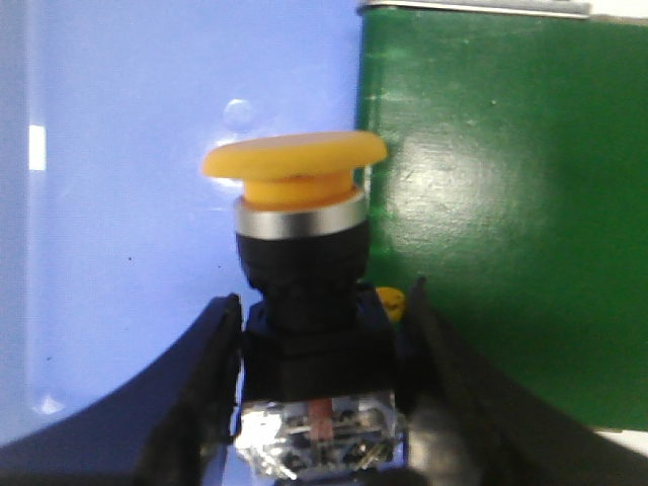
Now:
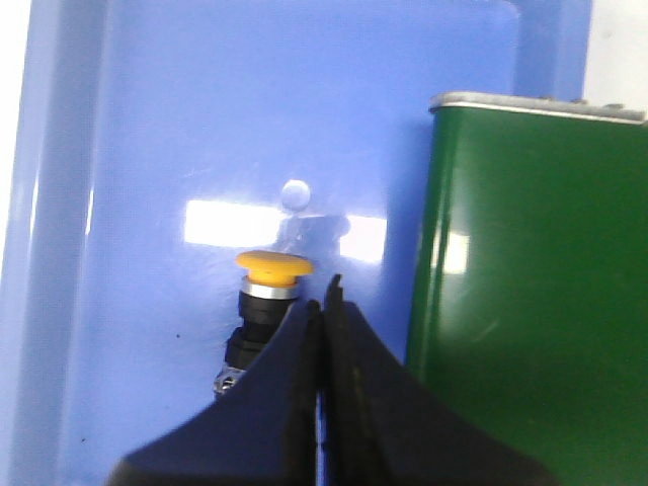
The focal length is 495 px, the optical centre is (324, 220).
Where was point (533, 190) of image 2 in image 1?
[466, 96]
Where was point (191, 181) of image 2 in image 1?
[132, 104]
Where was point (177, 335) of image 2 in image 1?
[131, 261]
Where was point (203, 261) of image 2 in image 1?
[150, 187]
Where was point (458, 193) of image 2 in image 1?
[386, 102]
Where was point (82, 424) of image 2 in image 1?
[46, 346]
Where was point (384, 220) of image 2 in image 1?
hidden
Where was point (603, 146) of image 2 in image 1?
[544, 43]
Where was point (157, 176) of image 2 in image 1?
[97, 100]
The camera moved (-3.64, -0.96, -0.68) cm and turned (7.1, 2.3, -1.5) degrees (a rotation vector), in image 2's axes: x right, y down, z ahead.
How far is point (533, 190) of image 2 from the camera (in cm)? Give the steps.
Same point in image 1: (466, 96)
Lens distortion: small
Corrected for the turn = (466, 96) rotated by (-7.1, -2.3, 1.5) degrees = (444, 164)
Parallax in x = 444 - 533 = -89 px
Pixels from centre = 444 - 324 = 120 px
Depth = (focal length · move right - pixels from centre · move ahead) / parallax = (495 · (-3.64) - 120 · (-0.68)) / (-89) = (-1801.8 - (-81.6)) / (-89) = -1720.2 / (-89) = 19.3 cm
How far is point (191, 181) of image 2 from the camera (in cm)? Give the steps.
Same point in image 1: (132, 104)
Lens distortion: small
Corrected for the turn = (132, 104) rotated by (-7.1, -2.3, 1.5) degrees = (116, 161)
Parallax in x = 116 - 191 = -75 px
Pixels from centre = 116 - 324 = -208 px
Depth = (focal length · move right - pixels from centre · move ahead) / parallax = (495 · (-3.64) - (-208) · (-0.68)) / (-75) = (-1801.8 - 141.44) / (-75) = -1943.24 / (-75) = 25.9 cm
